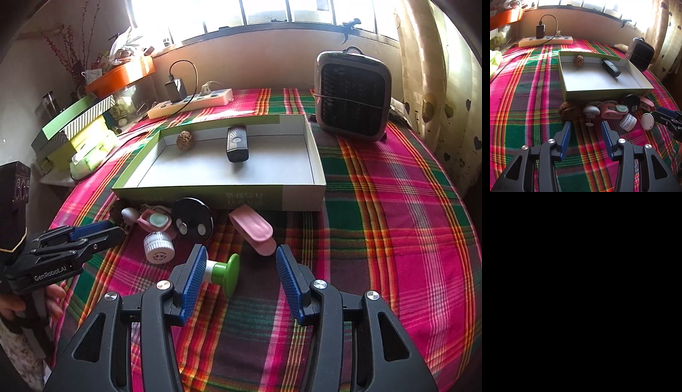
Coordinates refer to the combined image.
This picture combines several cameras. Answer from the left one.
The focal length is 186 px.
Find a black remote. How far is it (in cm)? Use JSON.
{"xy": [237, 143], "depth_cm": 22.3}
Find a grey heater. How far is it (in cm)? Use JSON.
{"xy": [352, 96], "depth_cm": 18.6}
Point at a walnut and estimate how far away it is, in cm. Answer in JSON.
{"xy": [183, 139], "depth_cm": 26.0}
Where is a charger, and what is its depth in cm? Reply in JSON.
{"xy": [176, 90], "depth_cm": 41.7}
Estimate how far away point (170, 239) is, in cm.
15.6
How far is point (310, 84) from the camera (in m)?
0.468
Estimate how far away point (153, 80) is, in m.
0.557
